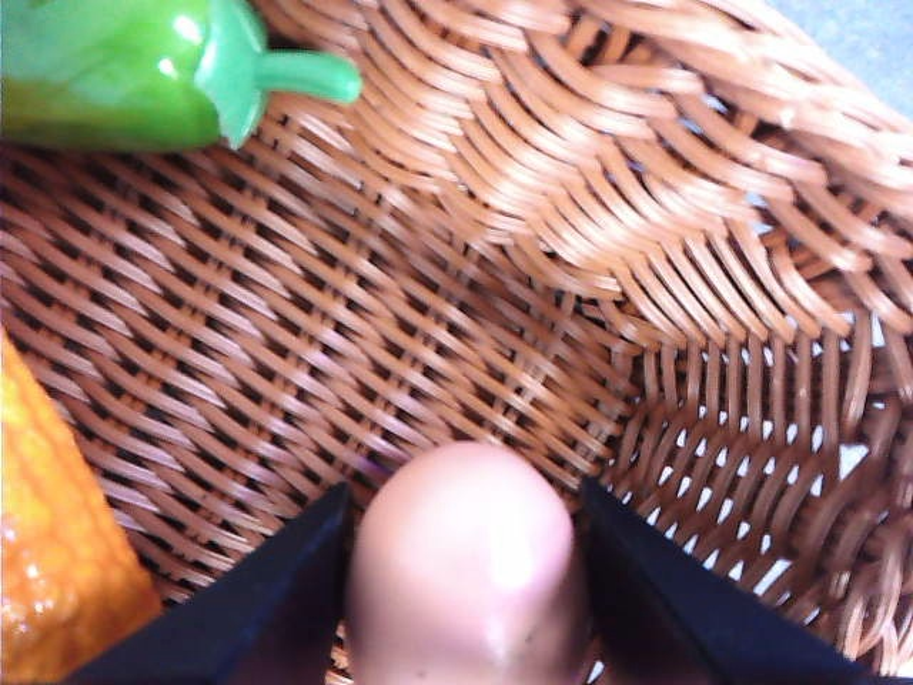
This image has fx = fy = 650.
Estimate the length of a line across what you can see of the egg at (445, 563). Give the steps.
Physical size ≈ 3.7 cm
Edge pixels: (351, 563), (579, 563)
Size in pixels = 579 − 351 = 228 px
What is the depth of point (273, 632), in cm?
8.3
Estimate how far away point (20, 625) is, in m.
0.098
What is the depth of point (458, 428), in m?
0.143
